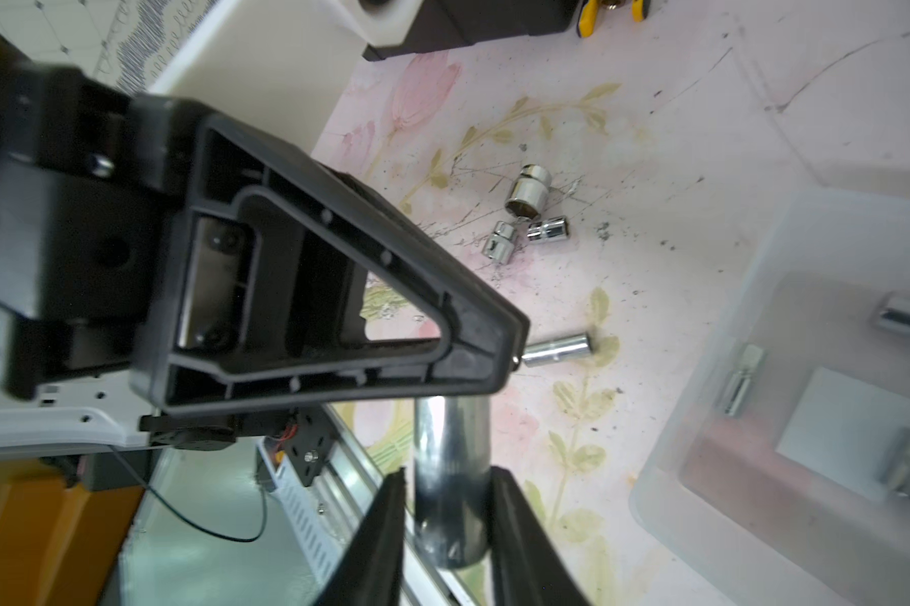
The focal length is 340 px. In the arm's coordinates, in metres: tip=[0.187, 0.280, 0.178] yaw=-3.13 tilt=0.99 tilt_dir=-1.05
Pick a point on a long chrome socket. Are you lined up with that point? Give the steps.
Long chrome socket: at (449, 451)
Spot straight below the gripper: (445, 489)
Gap right in the image ~ 0.012 m
Gap up in the image ~ 0.010 m
Image right, in the arm's axes = (cos(yaw), sin(yaw)) = (cos(-3.13), sin(-3.13)) = (-1.000, -0.012)
Image up, in the arm's axes = (-sin(yaw), cos(yaw)) = (0.012, -1.000)
Move = gap right * image right + gap up * image up = 0.012 * (-1.000, -0.012) + 0.010 * (0.012, -1.000) = (-0.012, -0.010) m
Target = tip + move = (0.187, 0.280) + (-0.012, -0.010) = (0.175, 0.270) m
Length of the move = sqrt((-0.012)**2 + (-0.010)**2) = 0.016 m
Lined up (within 0.02 m)? 0.016 < 0.02, so yes
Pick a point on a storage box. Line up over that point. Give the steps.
Storage box: at (727, 365)
Spot straight below the gripper: (445, 489)
Gap right in the image ~ 0.077 m
Gap up in the image ~ 0.048 m
Image right, in the arm's axes = (cos(yaw), sin(yaw)) = (cos(-3.13), sin(-3.13)) = (-1.000, -0.012)
Image up, in the arm's axes = (-sin(yaw), cos(yaw)) = (0.012, -1.000)
Move = gap right * image right + gap up * image up = 0.077 * (-1.000, -0.012) + 0.048 * (0.012, -1.000) = (-0.076, -0.049) m
Target = tip + move = (0.187, 0.280) + (-0.076, -0.049) = (0.111, 0.231) m
Length of the move = sqrt((-0.076)**2 + (-0.049)**2) = 0.090 m
Lined up before the move (within 0.02 m)? 0.090 >= 0.02, so no
